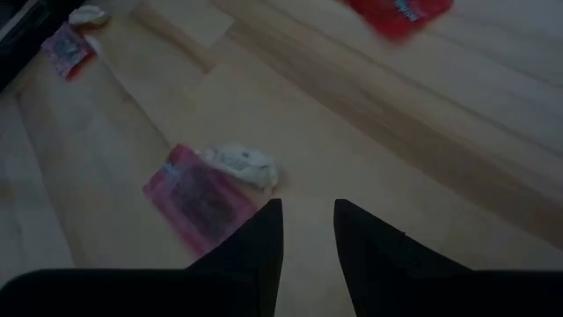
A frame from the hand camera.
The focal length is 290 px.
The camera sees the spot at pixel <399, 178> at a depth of 182 mm.
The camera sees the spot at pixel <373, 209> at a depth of 182 mm.
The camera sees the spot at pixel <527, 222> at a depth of 150 mm.
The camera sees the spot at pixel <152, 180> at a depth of 258 mm.
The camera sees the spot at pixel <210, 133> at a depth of 253 mm.
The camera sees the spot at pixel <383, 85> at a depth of 208 mm.
